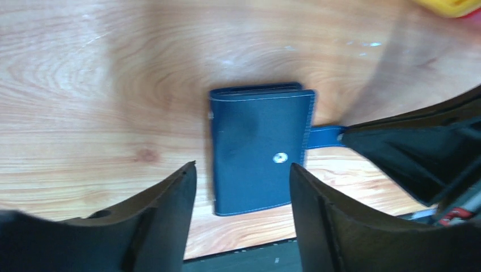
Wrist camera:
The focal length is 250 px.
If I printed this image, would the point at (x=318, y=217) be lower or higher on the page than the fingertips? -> lower
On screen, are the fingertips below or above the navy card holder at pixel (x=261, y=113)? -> below
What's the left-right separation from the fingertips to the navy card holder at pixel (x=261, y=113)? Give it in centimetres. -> 1.2 cm right
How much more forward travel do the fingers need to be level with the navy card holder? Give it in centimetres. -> 3.0 cm
